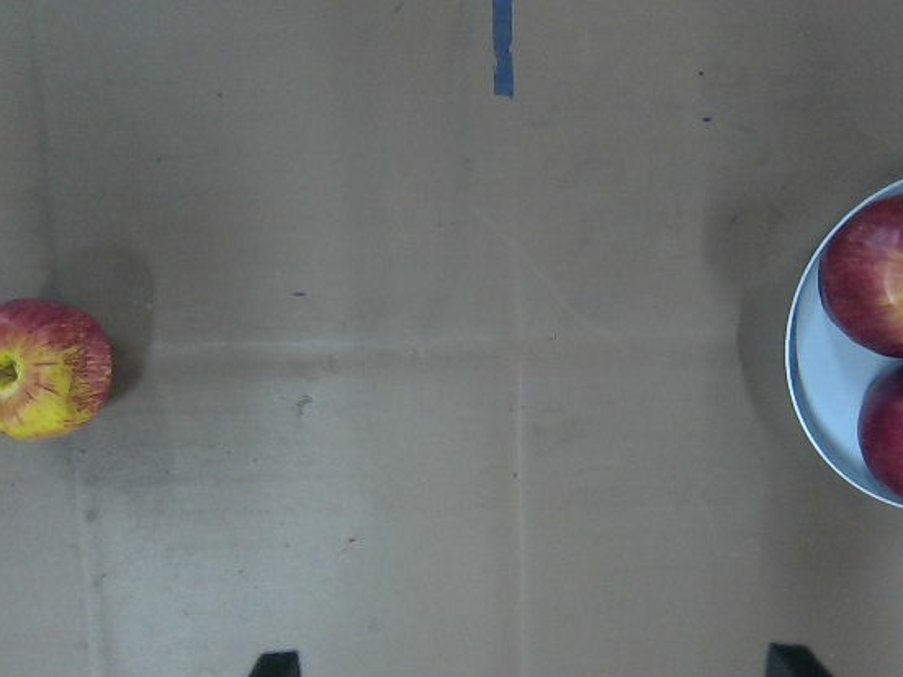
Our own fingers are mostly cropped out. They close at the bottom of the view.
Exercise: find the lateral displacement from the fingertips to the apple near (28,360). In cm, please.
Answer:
Left: 22.2 cm.
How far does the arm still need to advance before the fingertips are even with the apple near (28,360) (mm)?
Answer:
204 mm.
